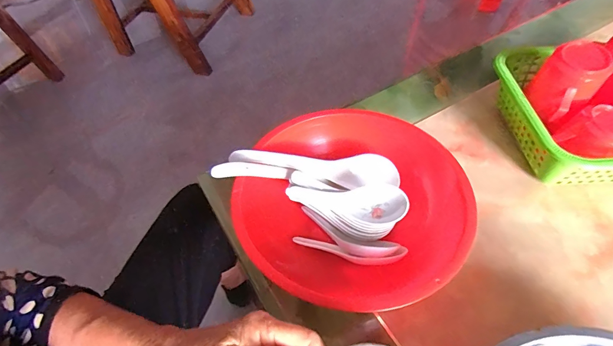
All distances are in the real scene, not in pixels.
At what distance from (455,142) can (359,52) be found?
1.09 m

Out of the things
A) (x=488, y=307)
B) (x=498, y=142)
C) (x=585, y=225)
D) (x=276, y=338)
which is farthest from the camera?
(x=498, y=142)

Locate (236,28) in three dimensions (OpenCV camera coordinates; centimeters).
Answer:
(-35.1, -71.7, 171.7)

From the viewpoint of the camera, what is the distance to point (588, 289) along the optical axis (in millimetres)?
393

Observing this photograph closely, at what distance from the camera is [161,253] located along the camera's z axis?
0.51m

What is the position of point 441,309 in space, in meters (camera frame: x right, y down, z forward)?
(0.139, 0.141, 0.369)

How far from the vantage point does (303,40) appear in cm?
155.6

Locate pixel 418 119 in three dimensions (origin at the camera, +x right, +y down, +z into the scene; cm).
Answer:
(17.3, -8.4, 55.6)

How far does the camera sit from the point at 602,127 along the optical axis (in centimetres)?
42.4

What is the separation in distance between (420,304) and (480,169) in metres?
0.22

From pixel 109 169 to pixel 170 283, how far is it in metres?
1.30

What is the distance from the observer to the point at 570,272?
1.328ft

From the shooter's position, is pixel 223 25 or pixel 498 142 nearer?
pixel 498 142

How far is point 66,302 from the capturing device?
0.29 meters

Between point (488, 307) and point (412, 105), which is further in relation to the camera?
point (412, 105)

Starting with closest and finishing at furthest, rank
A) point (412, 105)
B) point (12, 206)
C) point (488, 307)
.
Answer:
1. point (488, 307)
2. point (412, 105)
3. point (12, 206)

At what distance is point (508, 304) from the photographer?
383 mm

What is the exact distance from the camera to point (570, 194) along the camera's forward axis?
459 millimetres

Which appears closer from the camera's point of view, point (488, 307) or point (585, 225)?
point (488, 307)

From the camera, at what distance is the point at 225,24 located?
5.562 ft

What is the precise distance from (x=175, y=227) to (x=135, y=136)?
120.2 cm

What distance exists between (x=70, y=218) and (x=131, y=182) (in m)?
0.32

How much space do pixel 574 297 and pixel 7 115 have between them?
6.742 feet
